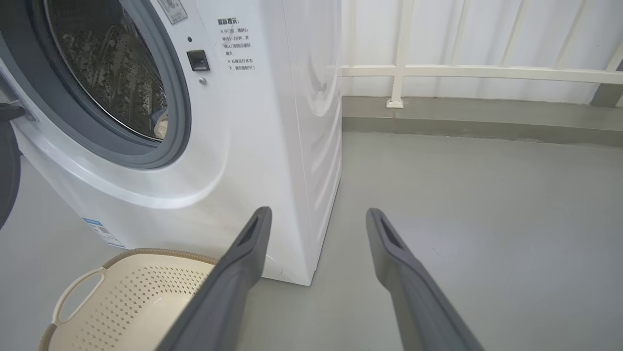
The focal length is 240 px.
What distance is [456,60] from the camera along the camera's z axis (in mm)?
907

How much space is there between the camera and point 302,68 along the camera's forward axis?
0.304 metres

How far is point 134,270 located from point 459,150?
1.033 meters

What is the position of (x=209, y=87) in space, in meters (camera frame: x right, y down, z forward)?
(-0.117, -0.100, 0.276)

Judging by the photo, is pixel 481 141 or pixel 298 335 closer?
pixel 298 335

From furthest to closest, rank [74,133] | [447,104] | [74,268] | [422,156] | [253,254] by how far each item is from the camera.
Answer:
1. [447,104]
2. [422,156]
3. [74,268]
4. [74,133]
5. [253,254]

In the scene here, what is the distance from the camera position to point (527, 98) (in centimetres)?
98.2

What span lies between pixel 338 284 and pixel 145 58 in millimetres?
690

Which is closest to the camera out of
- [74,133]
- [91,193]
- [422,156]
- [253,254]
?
[253,254]

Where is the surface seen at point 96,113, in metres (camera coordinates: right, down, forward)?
(-0.388, -0.110, 0.420)

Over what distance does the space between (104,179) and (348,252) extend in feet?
1.724

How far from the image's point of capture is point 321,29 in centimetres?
37.5

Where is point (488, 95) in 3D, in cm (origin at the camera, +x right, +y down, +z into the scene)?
(76.8, -34.3, 101.4)

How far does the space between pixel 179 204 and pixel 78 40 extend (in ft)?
1.142

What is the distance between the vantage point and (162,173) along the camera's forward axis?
39.6 centimetres

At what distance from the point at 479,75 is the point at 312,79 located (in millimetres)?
873

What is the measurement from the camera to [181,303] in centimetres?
49.3

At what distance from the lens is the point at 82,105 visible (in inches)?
16.04

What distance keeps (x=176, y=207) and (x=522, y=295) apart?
0.670 meters

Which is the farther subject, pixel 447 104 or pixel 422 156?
pixel 447 104

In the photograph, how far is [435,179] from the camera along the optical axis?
76.0 cm

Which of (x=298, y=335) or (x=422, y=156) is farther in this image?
(x=422, y=156)

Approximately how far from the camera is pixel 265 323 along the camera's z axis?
45.1cm
